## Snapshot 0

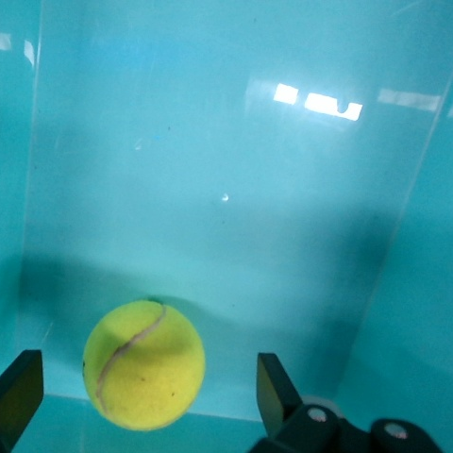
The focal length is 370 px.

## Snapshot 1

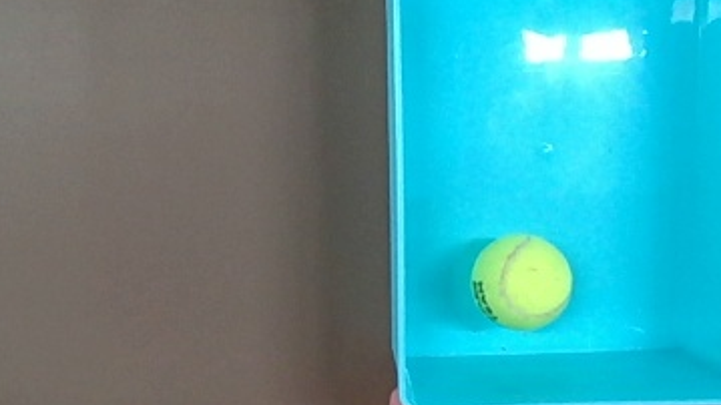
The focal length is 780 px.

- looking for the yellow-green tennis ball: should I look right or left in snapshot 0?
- left
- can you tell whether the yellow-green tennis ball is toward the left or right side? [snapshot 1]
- right
